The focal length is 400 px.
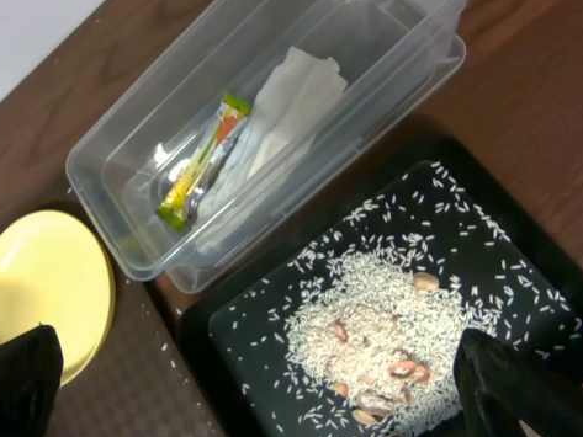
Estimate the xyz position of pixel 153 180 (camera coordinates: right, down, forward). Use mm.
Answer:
(-137, -38, 386)

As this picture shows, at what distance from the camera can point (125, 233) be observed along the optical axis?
0.30 meters

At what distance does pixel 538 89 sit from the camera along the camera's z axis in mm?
324

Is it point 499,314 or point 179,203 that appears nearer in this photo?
point 499,314

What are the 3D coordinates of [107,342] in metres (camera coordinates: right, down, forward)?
(-0.184, 0.125, 0.385)

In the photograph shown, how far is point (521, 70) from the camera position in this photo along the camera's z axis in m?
0.33

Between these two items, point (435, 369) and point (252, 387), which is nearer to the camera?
point (435, 369)

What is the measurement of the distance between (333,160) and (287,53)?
0.11 meters

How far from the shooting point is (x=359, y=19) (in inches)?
14.46

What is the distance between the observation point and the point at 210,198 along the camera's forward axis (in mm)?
360

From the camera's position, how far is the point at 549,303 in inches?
11.79

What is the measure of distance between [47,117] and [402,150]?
408mm

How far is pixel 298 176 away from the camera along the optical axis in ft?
1.09

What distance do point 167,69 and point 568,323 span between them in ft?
1.14

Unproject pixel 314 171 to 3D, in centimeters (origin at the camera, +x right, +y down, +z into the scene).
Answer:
(1.9, -4.0, 34.2)

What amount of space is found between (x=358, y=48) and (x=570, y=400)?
1.141ft

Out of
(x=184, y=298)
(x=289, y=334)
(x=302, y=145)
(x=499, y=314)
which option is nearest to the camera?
(x=302, y=145)

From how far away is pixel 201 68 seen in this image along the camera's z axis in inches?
13.08

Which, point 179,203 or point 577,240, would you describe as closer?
point 577,240

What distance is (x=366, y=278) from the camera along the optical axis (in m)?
0.33

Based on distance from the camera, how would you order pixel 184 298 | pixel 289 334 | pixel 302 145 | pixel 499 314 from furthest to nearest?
pixel 184 298, pixel 289 334, pixel 499 314, pixel 302 145

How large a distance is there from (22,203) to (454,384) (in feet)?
1.57

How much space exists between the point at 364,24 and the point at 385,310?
0.826ft
